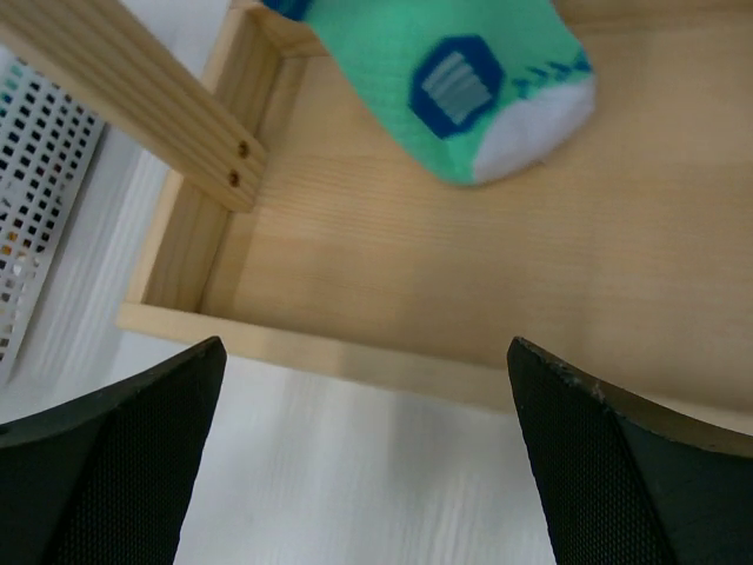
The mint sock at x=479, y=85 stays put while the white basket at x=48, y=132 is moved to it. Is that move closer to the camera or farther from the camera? closer
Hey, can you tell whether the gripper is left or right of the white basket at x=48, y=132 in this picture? right
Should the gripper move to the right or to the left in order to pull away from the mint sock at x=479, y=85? left
